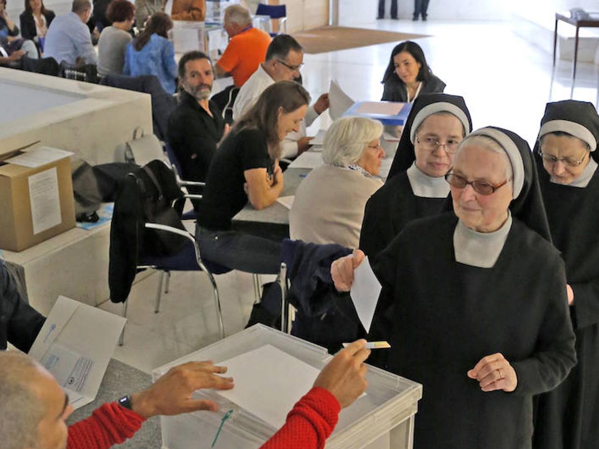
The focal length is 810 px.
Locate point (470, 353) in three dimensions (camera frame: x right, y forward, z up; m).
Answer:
(0.43, 2.02, -0.32)

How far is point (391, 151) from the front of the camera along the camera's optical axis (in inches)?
192

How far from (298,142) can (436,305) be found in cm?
346

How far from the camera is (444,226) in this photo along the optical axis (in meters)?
2.07

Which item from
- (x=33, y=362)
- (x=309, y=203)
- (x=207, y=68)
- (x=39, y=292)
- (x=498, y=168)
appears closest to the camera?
(x=33, y=362)

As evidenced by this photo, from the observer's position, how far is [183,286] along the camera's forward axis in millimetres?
4945

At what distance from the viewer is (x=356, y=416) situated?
160 centimetres

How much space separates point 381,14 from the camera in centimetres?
1779

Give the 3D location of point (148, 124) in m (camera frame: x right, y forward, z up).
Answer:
(-1.01, 5.40, 0.68)

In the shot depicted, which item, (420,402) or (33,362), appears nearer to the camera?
(33,362)

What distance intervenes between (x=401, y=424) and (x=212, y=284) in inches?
101

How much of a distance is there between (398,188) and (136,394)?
52.9 inches

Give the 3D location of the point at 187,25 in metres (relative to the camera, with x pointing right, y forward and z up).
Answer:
(-1.19, 8.60, 2.13)

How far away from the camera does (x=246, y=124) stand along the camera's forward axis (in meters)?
4.15

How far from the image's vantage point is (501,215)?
78.9 inches

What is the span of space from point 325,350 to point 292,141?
374 cm

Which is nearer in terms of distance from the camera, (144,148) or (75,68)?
(144,148)

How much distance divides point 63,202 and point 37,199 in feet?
0.76

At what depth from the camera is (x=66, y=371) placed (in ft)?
7.21

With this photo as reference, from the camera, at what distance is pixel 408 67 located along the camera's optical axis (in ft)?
18.1

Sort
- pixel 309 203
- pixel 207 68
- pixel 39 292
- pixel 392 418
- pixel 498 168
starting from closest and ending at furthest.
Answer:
pixel 392 418
pixel 498 168
pixel 309 203
pixel 39 292
pixel 207 68

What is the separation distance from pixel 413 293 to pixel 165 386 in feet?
2.45

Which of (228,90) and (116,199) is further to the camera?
(228,90)
